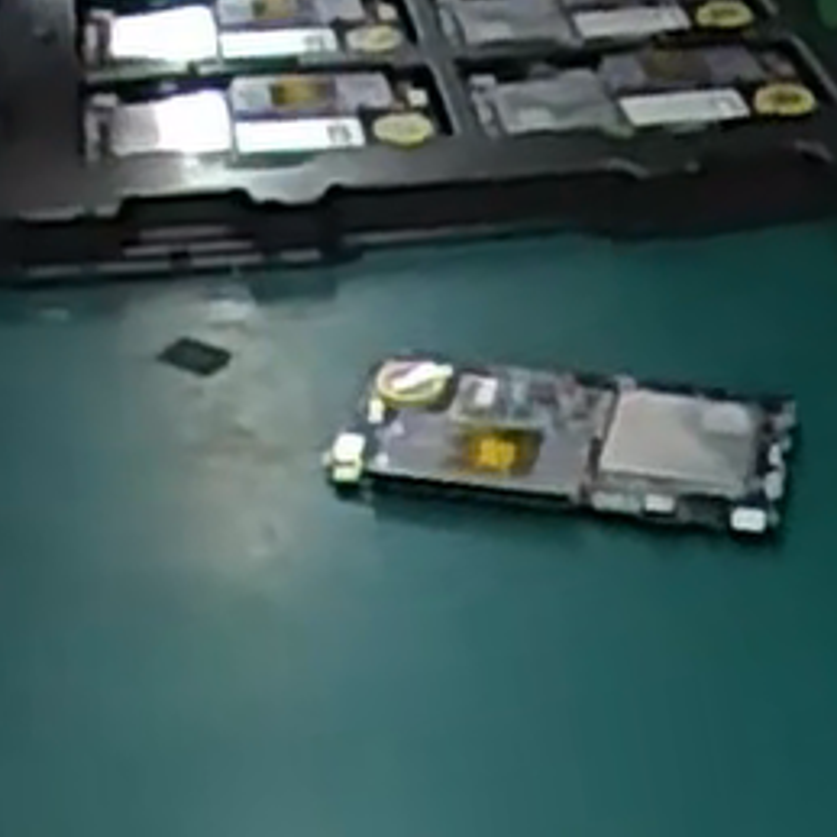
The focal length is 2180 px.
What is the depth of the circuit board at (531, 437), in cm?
61.6
